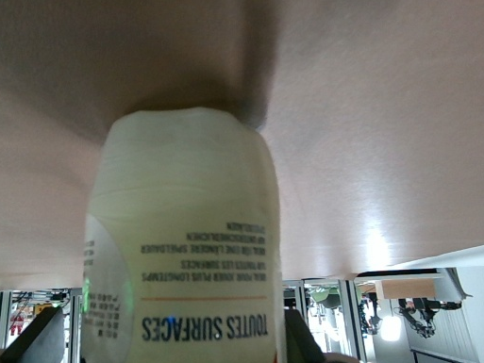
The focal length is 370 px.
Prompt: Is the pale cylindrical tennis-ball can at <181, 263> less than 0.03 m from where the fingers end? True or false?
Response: false

